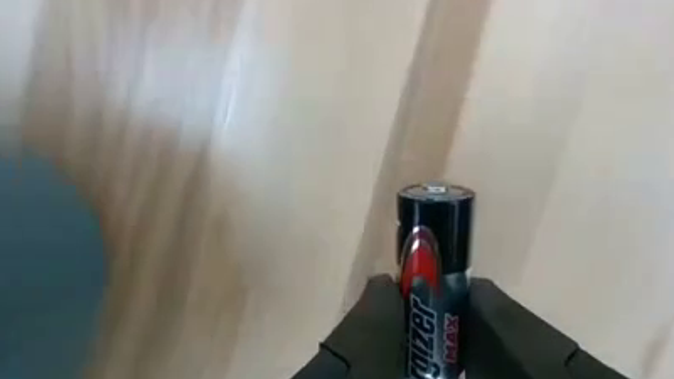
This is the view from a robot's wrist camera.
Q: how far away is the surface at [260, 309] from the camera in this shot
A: 6.0 in
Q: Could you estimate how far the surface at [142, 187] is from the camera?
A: 5.9 in
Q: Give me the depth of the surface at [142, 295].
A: 6.0 in
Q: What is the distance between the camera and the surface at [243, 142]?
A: 5.9 in
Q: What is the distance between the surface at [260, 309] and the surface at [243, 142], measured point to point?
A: 1.8 in
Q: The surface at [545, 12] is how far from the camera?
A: 5.8 in
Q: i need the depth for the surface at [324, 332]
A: 6.0 in
